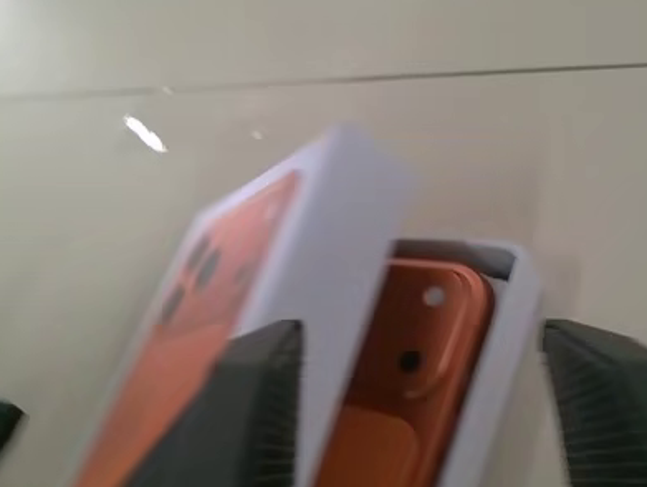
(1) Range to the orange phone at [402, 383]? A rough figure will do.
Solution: 17 centimetres.
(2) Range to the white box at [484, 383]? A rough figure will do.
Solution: 17 centimetres.
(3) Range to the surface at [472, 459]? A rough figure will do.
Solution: 16 centimetres.
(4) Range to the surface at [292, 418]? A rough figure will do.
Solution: 9 centimetres.
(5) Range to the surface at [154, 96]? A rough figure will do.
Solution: 39 centimetres.
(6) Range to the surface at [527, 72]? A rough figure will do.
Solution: 25 centimetres.
